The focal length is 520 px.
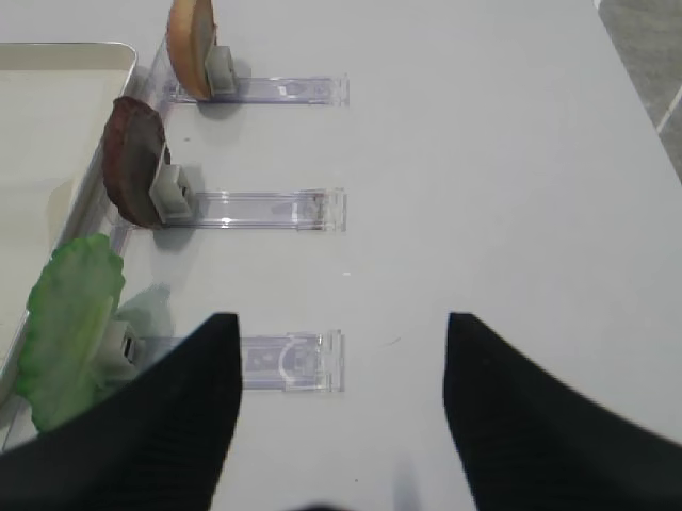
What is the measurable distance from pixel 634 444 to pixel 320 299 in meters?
0.302

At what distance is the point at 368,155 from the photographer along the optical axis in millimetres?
447

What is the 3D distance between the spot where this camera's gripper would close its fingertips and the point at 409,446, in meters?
0.210

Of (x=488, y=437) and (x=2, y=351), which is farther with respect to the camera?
(x=2, y=351)

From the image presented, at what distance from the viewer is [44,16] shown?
58.4cm

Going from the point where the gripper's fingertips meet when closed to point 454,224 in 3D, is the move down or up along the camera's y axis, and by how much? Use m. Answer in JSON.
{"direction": "up", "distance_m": 0.037}

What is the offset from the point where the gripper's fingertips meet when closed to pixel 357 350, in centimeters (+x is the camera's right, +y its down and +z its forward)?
(0.9, 4.8, 21.9)

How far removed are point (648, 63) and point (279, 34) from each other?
1579 mm

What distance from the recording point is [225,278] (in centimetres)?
37.6

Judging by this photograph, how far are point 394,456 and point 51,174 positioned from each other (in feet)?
1.159

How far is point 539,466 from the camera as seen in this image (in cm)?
7.0

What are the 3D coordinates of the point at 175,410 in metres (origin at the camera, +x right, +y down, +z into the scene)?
(-0.025, 0.026, 0.079)

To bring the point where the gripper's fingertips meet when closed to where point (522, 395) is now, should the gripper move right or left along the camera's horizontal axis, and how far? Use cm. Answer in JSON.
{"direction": "right", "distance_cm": 2.8}

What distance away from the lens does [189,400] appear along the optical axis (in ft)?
0.281

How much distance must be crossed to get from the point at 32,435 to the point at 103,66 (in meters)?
0.359

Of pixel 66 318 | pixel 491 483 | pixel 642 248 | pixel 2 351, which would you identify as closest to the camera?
pixel 491 483

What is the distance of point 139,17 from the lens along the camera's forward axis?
58.0cm

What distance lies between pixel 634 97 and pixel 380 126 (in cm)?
24.0

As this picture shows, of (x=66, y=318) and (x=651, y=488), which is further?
(x=66, y=318)

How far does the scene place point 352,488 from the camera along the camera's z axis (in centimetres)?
29.3

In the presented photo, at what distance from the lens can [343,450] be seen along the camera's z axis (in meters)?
0.305

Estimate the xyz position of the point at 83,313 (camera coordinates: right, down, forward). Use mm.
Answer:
(-142, 41, 286)

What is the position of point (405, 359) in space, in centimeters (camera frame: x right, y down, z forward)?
(4.0, 7.8, 33.7)

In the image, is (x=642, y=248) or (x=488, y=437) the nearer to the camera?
(x=488, y=437)

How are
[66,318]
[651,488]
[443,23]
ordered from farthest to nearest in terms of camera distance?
[443,23] > [66,318] > [651,488]

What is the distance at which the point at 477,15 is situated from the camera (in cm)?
57.5

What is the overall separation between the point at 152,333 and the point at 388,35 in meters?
0.387
